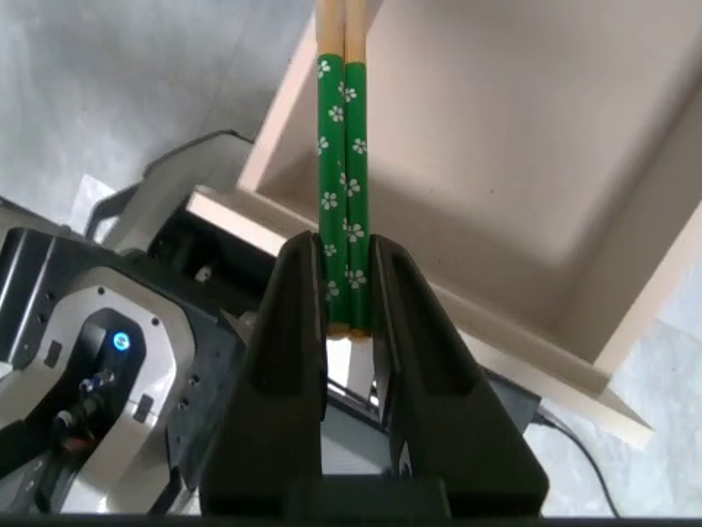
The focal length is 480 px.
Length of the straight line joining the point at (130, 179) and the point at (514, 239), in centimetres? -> approximately 77.9 cm
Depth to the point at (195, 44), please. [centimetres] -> approximately 90.4 cm
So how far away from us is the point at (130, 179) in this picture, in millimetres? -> approximately 961 mm
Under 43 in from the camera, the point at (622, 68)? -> yep
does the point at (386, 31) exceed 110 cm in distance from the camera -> nope
